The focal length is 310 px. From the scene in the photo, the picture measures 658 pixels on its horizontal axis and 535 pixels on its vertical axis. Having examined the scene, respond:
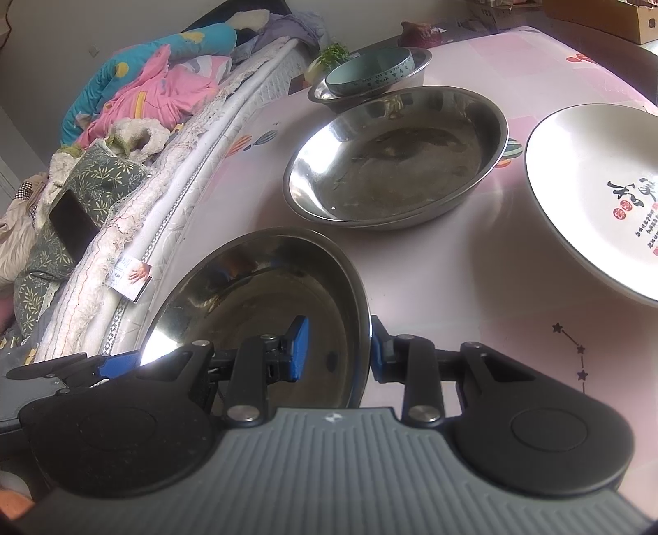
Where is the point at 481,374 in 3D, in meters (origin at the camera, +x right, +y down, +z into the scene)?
(0.037, 0.031, 0.065)

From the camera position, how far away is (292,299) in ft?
0.574

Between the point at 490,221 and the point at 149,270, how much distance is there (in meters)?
0.428

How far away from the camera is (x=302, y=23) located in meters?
1.263

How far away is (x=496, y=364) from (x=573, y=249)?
0.302ft

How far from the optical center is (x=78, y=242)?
1.402 feet

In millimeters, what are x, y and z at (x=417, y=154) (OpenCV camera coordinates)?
(77, -89, 263)

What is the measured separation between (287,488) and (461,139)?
0.274 meters

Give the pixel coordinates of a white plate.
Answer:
[596, 197]

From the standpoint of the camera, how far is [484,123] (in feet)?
0.712

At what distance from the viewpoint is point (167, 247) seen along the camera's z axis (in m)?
0.480

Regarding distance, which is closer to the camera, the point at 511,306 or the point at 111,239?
the point at 511,306

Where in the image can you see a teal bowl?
[370, 71]

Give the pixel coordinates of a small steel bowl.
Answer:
(324, 95)

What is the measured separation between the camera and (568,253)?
0.478 ft

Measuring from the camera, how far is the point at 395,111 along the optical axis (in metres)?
0.292

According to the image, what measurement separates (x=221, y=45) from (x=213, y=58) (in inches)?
3.51

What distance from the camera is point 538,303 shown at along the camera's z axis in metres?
0.140

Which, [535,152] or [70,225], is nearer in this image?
[535,152]

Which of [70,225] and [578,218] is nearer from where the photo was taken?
[578,218]
